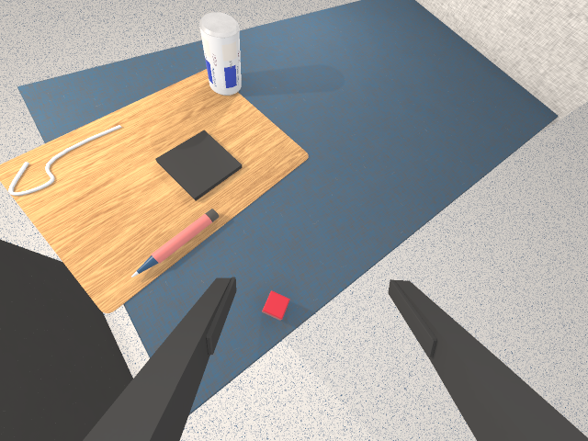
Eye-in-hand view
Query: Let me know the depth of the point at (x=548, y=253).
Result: 1460 millimetres.
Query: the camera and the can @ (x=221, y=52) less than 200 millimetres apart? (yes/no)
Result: No.
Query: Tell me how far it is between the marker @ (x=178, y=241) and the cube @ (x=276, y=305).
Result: 173 millimetres.
